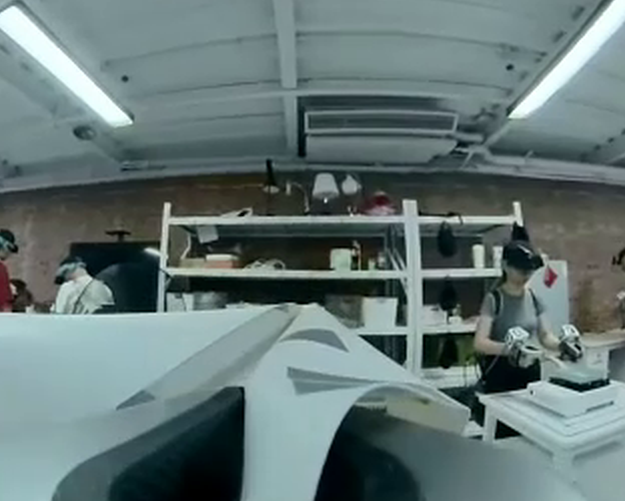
(1) Which is farther from the spot the photo was taken from, the spot at (25, 49) or the spot at (343, 117)?
Solution: The spot at (343, 117)
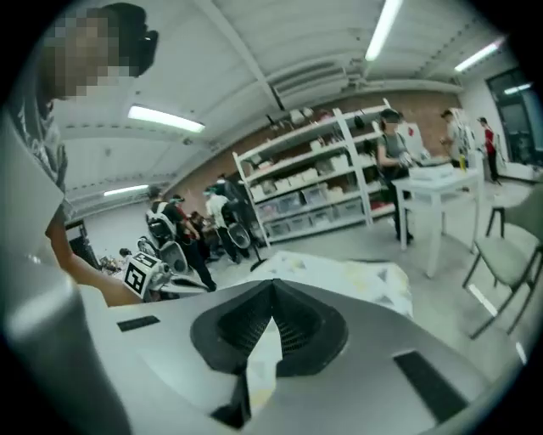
(2) Which is farther from the spot the photo was taken from, the spot at (203, 224) or the spot at (313, 240)?
Solution: The spot at (203, 224)
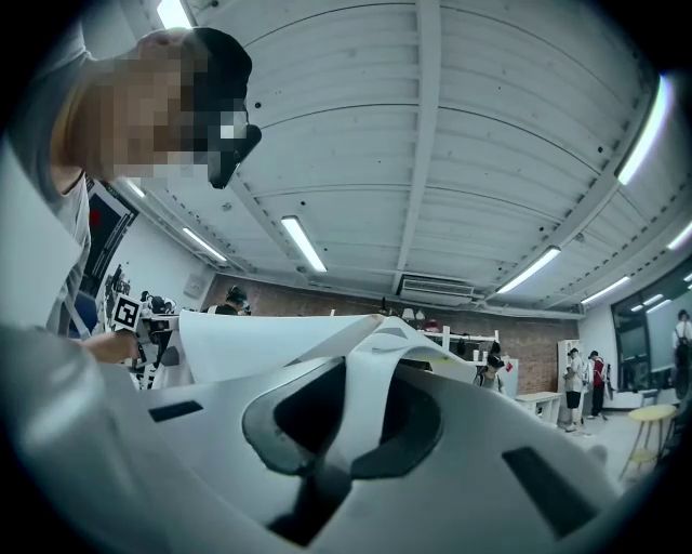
(3) Which is farther from the spot the photo was taken from, the spot at (293, 187) or the spot at (494, 275)?
Solution: The spot at (494, 275)
